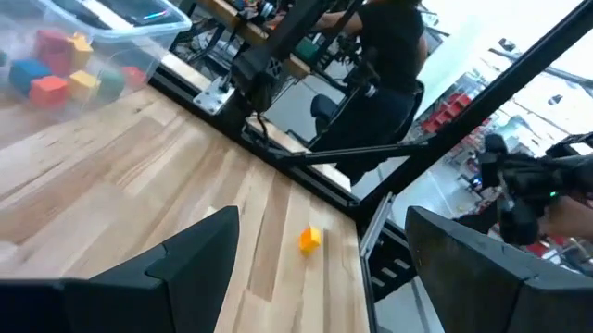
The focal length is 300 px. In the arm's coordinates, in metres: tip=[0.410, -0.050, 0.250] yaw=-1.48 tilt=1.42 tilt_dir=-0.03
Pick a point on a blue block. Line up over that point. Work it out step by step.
Blue block: at (28, 69)
Going straight down, the gripper lands: below the picture
Gap right in the picture ≈ -0.262 m
Gap up in the picture ≈ 0.277 m
Picture right, in the arm's axes = (cos(yaw), sin(yaw)) = (cos(-1.48), sin(-1.48)) = (0.091, -0.996)
Picture up, in the arm's axes = (-sin(yaw), cos(yaw)) = (0.996, 0.091)
Move = gap right × picture right + gap up × picture up = -0.262 × (0.091, -0.996) + 0.277 × (0.996, 0.091) = (0.252, 0.286) m
Goal = tip + move = (0.410, -0.050) + (0.252, 0.286) = (0.662, 0.236) m
Length of the move = √(0.252² + 0.286²) = 0.381 m
Lined up already (within 0.02 m)? 0.381 ≥ 0.02, so no
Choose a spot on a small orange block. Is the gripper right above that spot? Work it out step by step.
Small orange block: at (309, 240)
Going straight down, the gripper lands: below the picture
Gap right in the picture ≈ 0.178 m
Gap up in the picture ≈ 0.286 m
Picture right, in the arm's axes = (cos(yaw), sin(yaw)) = (cos(-1.48), sin(-1.48)) = (0.091, -0.996)
Picture up, in the arm's axes = (-sin(yaw), cos(yaw)) = (0.996, 0.091)
Move = gap right × picture right + gap up × picture up = 0.178 × (0.091, -0.996) + 0.286 × (0.996, 0.091) = (0.301, -0.151) m
Goal = tip + move = (0.410, -0.050) + (0.301, -0.151) = (0.711, -0.201) m
Length of the move = √(0.301² + (-0.151)²) = 0.337 m
Lined up (within 0.02 m)? 0.337 ≥ 0.02, so no
